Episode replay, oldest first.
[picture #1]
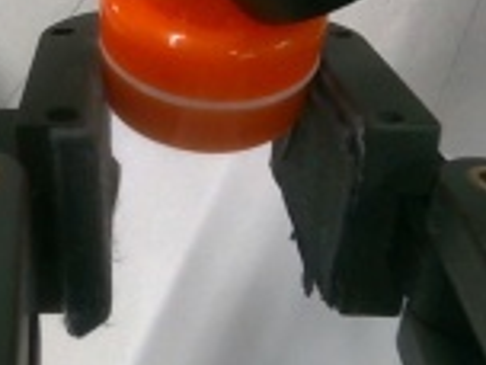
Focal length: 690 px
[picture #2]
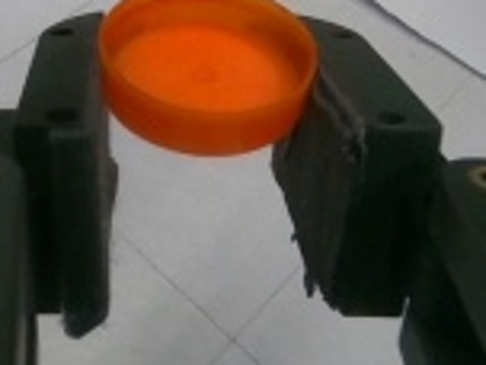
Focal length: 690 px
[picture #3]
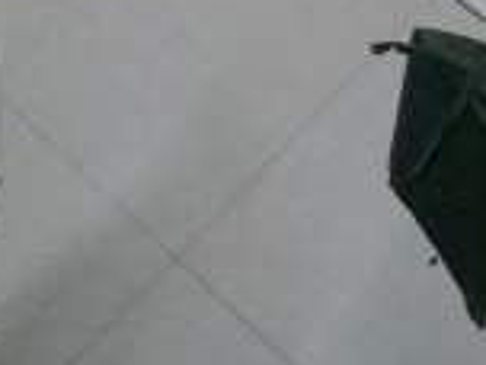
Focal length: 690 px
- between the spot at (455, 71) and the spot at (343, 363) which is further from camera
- the spot at (343, 363)
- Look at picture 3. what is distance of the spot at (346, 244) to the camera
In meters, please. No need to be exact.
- 0.15m
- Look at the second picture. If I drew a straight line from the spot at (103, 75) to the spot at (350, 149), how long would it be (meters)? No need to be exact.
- 0.03m
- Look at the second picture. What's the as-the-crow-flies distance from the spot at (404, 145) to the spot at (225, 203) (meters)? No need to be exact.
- 0.09m
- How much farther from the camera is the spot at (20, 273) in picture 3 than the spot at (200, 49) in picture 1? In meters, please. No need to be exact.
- 0.04m
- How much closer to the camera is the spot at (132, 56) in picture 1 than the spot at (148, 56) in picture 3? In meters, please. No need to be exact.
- 0.07m
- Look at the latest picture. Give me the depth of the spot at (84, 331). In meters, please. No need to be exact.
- 0.13m
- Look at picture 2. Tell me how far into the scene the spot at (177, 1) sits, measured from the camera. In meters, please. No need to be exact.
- 0.10m
